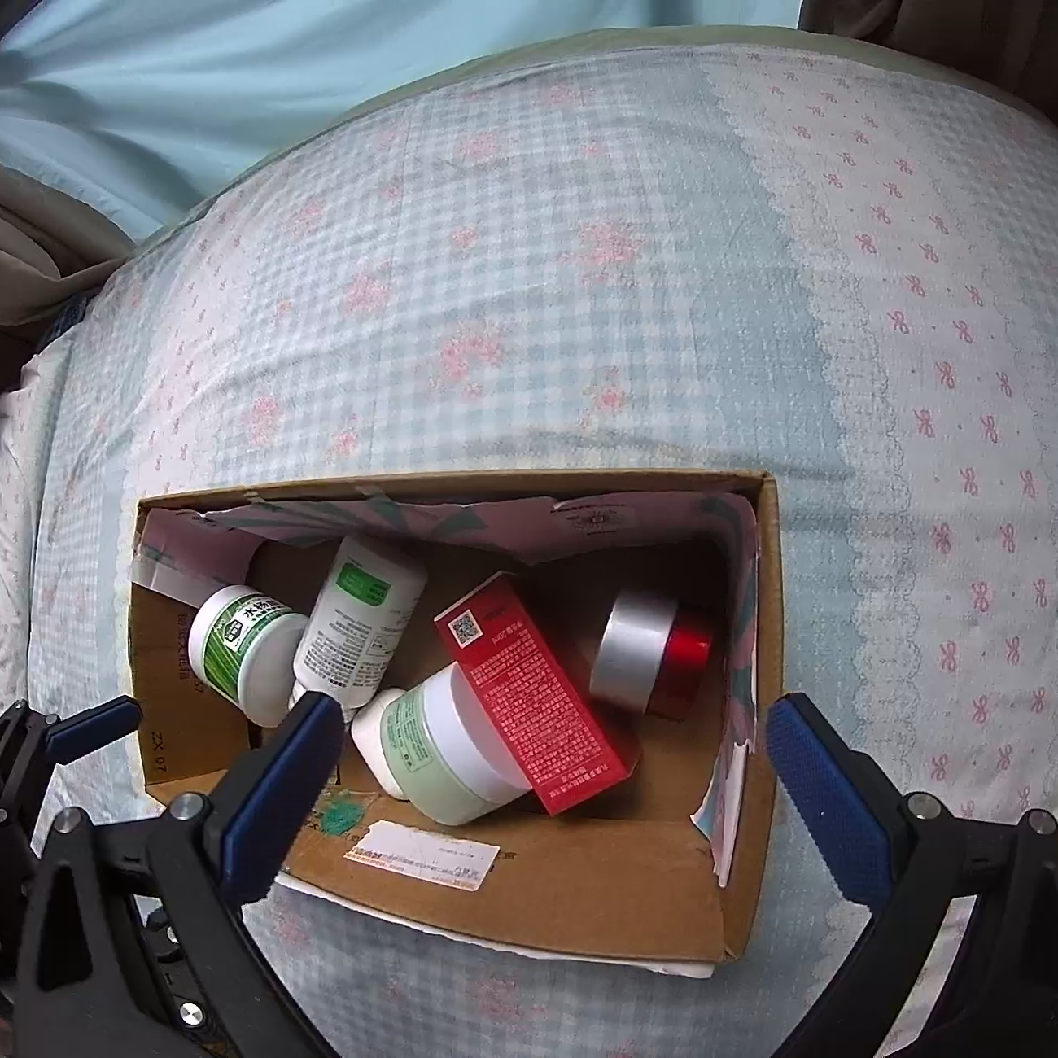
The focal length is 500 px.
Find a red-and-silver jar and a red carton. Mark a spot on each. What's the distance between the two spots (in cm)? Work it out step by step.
Red-and-silver jar: at (653, 660), depth ≈ 18.1 cm
Red carton: at (539, 701), depth ≈ 20.0 cm
Difference in the image plane ≈ 4.8 cm
Depth difference = 20.0 − 18.1 = 1.9 cm
Straight-line distance = √(difference in the image plane² + depth difference²) = √(4.8² + 1.9²) = 5.2 cm
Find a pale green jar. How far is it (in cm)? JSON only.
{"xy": [442, 754], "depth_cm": 18.9}
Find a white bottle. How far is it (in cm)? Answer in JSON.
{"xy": [360, 627], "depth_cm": 22.9}
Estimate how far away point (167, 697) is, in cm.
22.7
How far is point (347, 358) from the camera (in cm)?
29.3
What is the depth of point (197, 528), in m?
0.247
